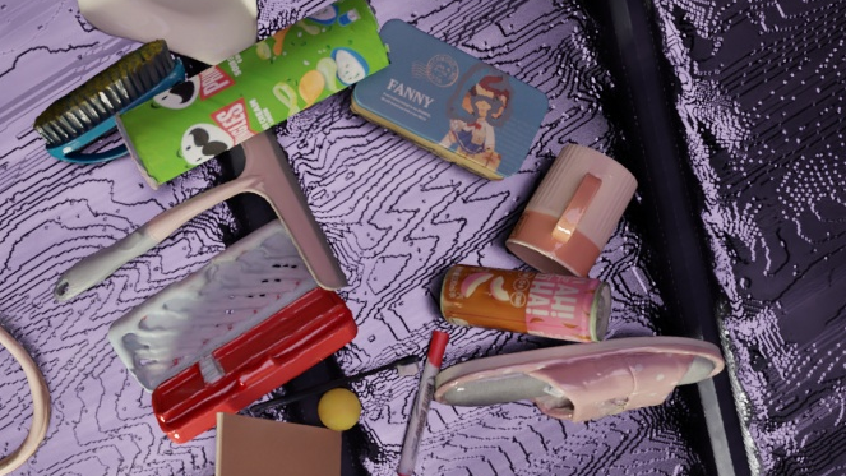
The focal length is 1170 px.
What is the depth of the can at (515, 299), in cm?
106.6
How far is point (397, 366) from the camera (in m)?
1.072
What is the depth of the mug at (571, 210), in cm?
106.7
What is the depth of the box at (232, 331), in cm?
105.6
